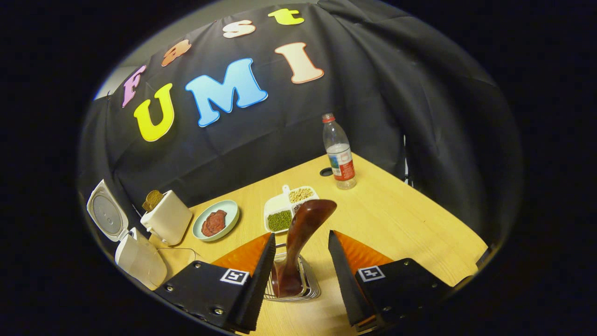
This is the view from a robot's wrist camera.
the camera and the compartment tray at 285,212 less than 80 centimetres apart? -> Yes.
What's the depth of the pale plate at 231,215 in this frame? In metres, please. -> 0.431 metres.
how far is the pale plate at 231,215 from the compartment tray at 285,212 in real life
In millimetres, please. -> 202 millimetres.
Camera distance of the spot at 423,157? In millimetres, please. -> 442 millimetres.
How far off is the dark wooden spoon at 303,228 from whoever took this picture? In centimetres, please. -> 10.2 centimetres.
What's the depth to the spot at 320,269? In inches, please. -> 8.0 inches.
